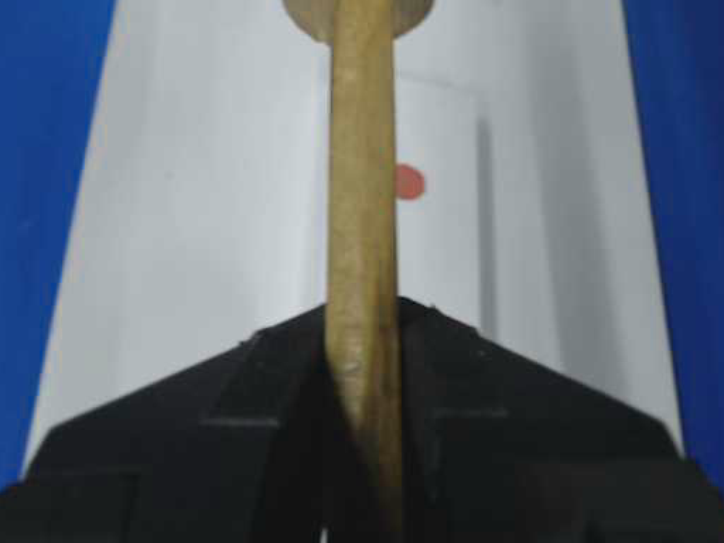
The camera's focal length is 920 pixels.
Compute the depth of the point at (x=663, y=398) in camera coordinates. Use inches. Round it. about 13 in
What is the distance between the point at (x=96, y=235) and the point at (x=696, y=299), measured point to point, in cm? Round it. about 23 cm
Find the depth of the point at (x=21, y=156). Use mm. about 325 mm
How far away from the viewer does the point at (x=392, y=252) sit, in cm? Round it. about 13 cm
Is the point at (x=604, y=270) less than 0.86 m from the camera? yes
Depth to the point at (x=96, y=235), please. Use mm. about 315 mm
